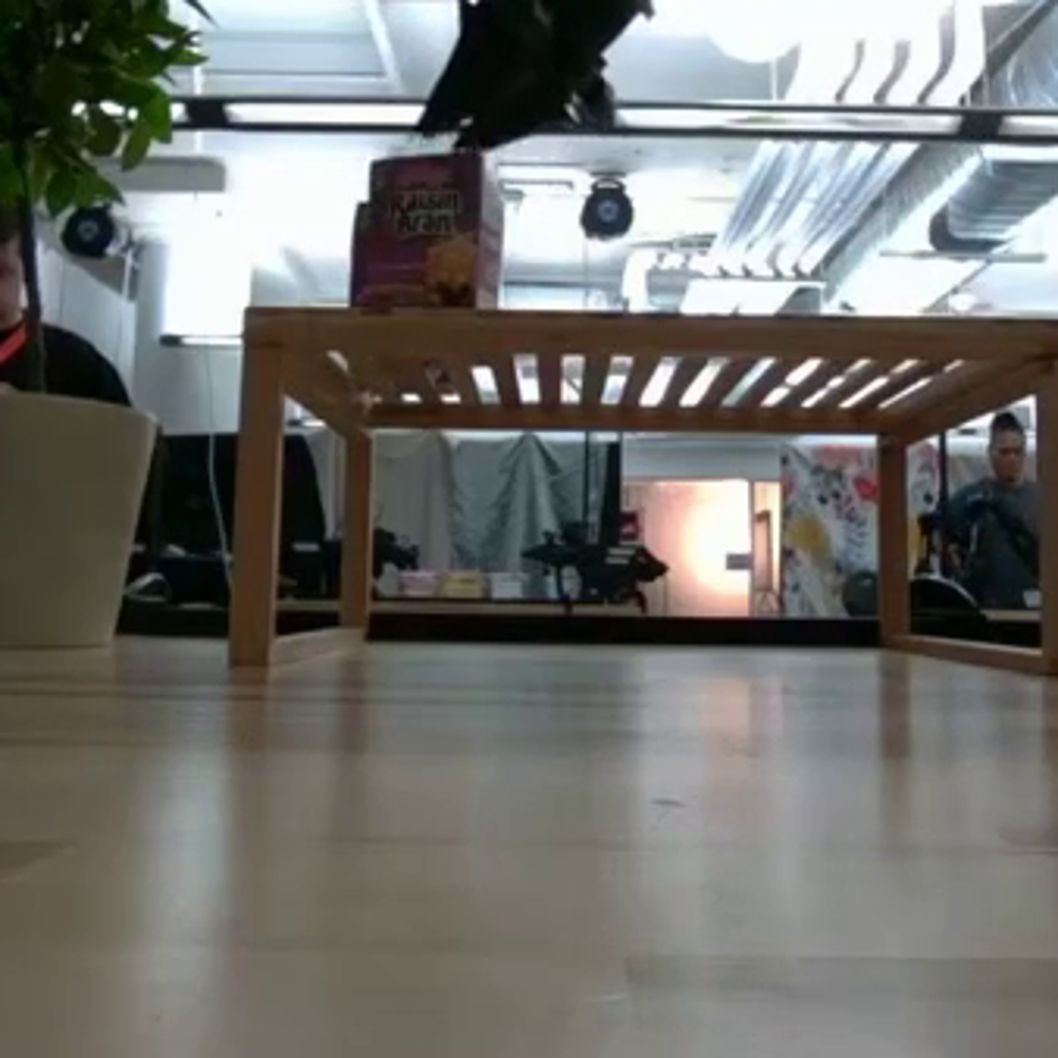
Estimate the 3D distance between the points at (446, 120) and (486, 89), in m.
0.03
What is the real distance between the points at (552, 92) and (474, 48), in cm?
7.8
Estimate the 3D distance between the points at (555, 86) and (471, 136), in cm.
6.1
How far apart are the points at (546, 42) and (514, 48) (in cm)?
1.9
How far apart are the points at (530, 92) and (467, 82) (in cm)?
7.3
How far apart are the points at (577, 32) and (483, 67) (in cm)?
5.5
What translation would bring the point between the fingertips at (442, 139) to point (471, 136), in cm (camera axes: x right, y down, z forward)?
1.6, -0.9, 2.1
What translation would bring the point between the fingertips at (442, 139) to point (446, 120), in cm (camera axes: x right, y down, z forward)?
0.5, 0.2, -3.6
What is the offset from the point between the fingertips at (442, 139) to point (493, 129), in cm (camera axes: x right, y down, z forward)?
2.9, -1.2, 1.8
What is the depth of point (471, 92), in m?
0.57
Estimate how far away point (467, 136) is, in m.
0.64
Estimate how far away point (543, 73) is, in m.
0.64
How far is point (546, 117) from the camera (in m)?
0.63
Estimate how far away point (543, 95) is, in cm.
63.3
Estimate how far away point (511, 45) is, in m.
0.54
